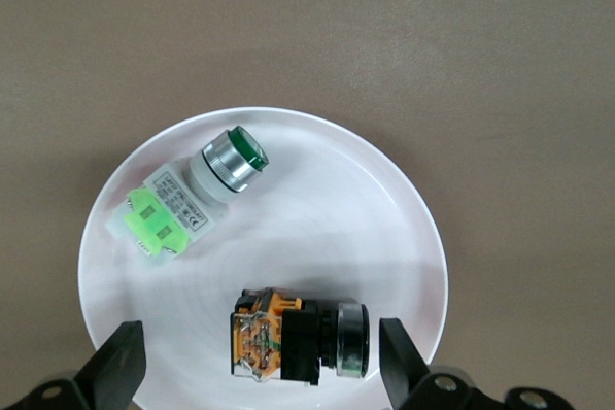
**Question:** Looking at the image, how far left or right of the fingertips is the component at pixel x=283, y=332?
**Answer:** right: 9 mm

**Question:** Give the two-axis move, ignoring depth, that centers the gripper on the white plate at pixel x=332, y=221.
**Answer:** right: 34 mm, up: 34 mm

**Question:** How far is the component at pixel x=283, y=332 from where the picture was taken?
**Answer:** 191 mm

**Question:** To get the component at pixel x=283, y=332 straight ahead of the gripper, up or down in its camera view?
**Answer:** down

